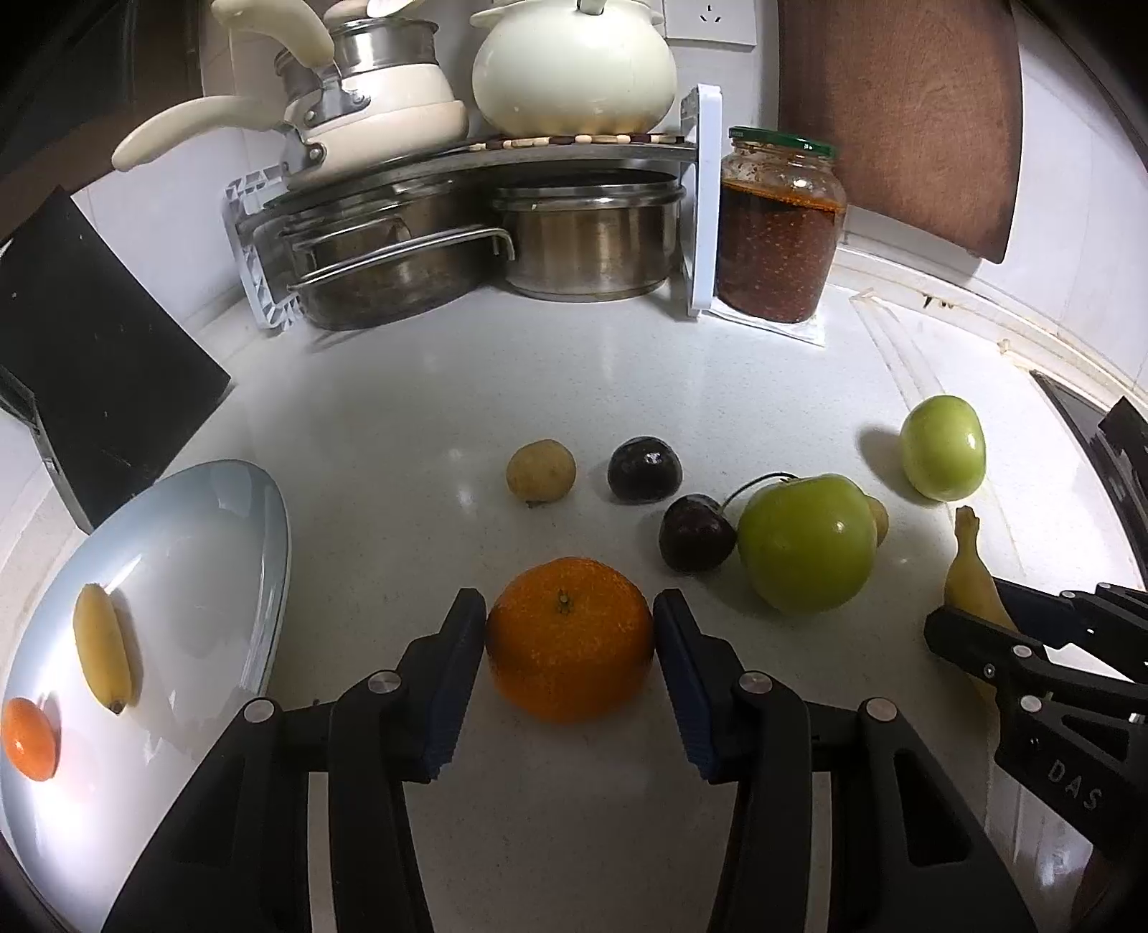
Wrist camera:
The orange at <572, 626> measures 4.3 centimeters across.
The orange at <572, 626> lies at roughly 10.1 centimeters from the camera.
